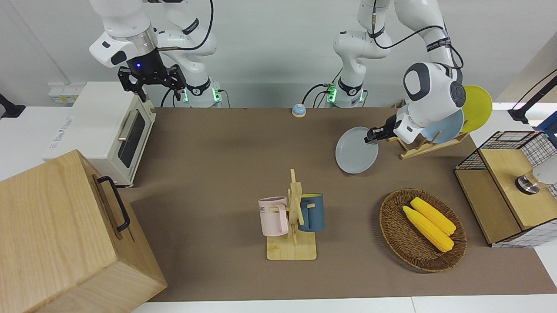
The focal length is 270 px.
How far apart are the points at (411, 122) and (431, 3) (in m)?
0.340
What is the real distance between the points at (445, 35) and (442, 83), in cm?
19.8
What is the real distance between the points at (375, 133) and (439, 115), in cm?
20.8
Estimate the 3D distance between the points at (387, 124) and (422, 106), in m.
0.141
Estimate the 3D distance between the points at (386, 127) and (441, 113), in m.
0.181
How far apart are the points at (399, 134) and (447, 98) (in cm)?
15.6
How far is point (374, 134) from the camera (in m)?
0.908
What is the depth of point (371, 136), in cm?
92.5
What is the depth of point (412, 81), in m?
0.771
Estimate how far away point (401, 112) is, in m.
0.829
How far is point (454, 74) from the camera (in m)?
0.781
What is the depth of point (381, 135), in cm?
93.2
